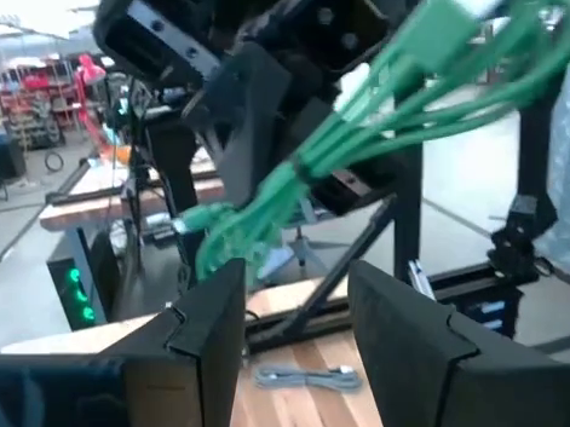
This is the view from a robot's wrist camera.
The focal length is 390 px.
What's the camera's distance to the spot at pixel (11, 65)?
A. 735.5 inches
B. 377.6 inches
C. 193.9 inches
C
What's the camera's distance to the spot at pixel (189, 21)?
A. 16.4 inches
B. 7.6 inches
B
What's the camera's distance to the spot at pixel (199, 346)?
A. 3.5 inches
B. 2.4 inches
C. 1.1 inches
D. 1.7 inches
B
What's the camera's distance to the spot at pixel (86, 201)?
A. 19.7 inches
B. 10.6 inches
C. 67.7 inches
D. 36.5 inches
C
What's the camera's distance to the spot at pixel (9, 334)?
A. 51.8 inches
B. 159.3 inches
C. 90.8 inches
C
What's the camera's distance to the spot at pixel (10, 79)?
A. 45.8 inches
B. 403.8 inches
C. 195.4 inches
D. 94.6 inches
C
